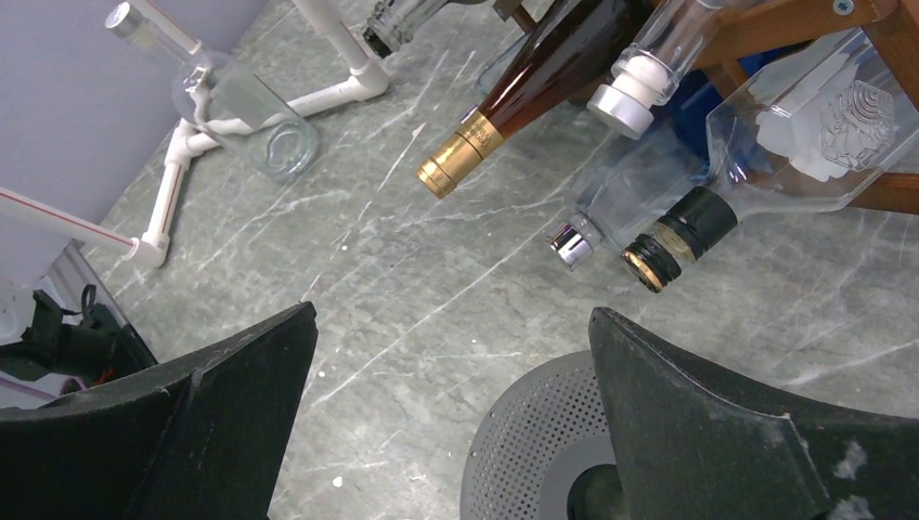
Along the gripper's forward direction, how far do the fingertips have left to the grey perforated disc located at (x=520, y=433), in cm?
About 3 cm
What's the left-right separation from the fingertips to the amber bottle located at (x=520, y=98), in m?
0.04 m to the right
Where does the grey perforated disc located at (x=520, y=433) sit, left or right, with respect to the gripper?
Right
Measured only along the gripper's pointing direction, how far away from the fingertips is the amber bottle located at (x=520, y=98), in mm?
About 207 mm
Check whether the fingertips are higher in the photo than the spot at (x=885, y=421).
Yes
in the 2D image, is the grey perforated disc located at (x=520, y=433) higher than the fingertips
No
